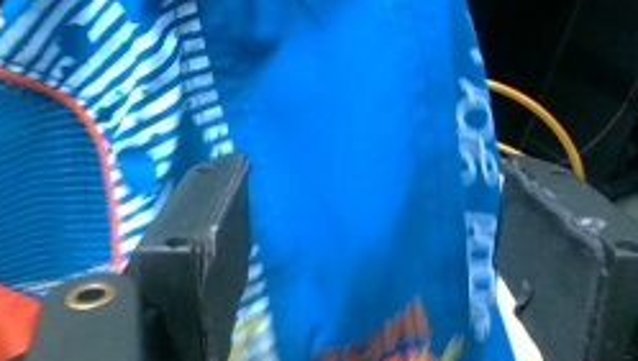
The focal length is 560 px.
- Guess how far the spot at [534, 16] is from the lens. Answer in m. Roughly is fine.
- 1.51 m
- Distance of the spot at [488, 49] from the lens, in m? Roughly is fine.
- 1.66 m
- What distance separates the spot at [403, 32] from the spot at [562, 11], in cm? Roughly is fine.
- 151 cm
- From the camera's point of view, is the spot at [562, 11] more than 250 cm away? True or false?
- false
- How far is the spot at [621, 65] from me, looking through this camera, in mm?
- 1456 mm
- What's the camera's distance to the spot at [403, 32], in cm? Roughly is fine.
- 14 cm
